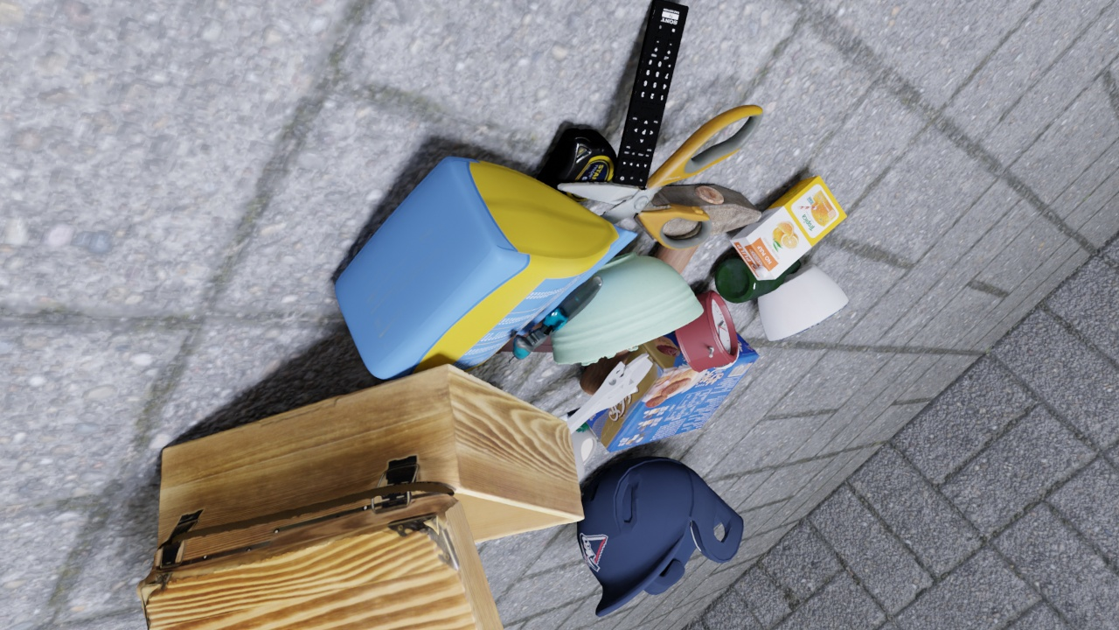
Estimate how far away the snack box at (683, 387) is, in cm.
108.0
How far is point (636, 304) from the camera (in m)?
0.725
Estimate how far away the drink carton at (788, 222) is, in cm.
91.1
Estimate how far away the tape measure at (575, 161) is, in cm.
66.0
